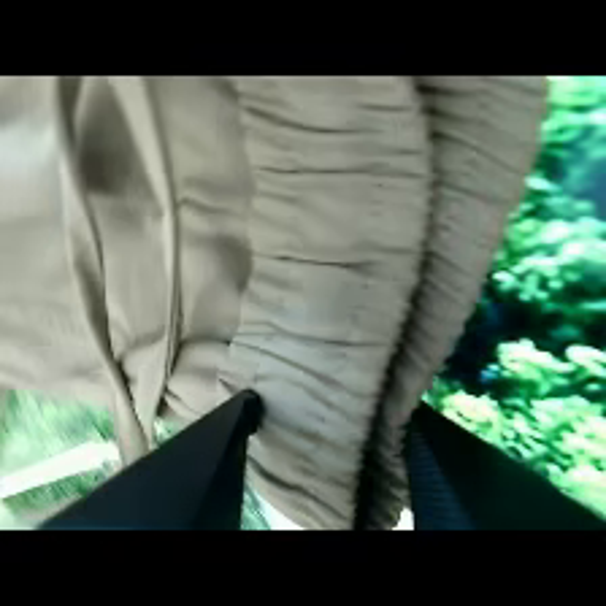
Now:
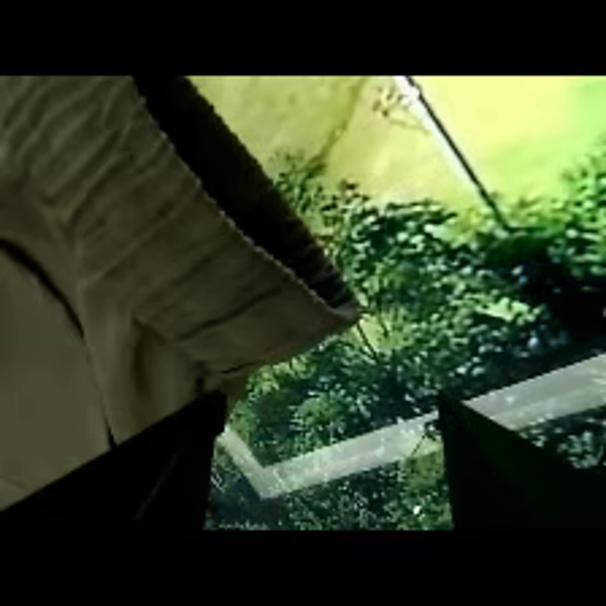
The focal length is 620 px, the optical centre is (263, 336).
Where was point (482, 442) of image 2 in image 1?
on the gripper
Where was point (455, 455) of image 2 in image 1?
on the gripper
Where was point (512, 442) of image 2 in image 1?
on the gripper
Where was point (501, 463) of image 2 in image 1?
on the gripper
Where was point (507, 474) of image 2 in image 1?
on the gripper
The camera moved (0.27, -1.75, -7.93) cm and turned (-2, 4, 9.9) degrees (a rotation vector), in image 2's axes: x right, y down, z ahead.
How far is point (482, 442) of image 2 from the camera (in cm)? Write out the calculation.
In image 1: it moves with the camera, so can't triangulate
Depth by eye ≈ 13.3 cm
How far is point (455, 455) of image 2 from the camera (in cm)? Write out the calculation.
In image 1: it moves with the camera, so can't triangulate
Depth by eye ≈ 14.8 cm
